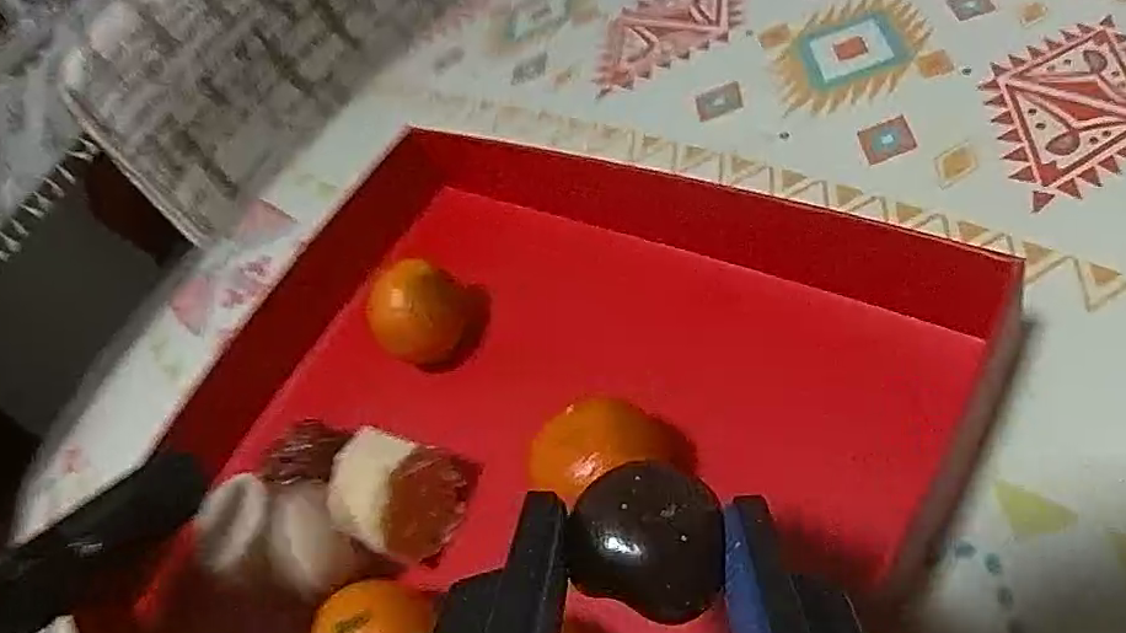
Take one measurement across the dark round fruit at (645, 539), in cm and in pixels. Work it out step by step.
True size ≈ 2.7 cm
Edges: (643, 618), (647, 462)
Size in the image = √((647 − 643)² + (618 − 462)²) = 156 px
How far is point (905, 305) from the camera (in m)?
0.189
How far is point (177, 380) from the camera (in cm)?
31.4
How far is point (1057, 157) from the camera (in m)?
0.206
